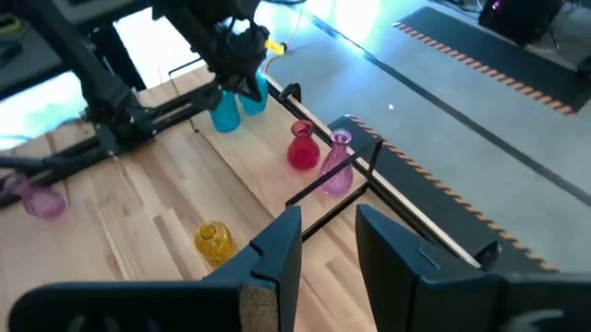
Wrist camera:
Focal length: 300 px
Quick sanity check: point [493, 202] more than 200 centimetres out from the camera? nope
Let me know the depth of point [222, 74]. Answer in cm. 48.5 centimetres from the camera.
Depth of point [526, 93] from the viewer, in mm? Looks like 2042 millimetres.
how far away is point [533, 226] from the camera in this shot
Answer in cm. Its depth is about 149.3 centimetres.
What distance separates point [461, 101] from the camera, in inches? The camera is 79.2 inches from point [461, 101].
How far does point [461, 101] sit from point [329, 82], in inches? Around 35.7 inches.
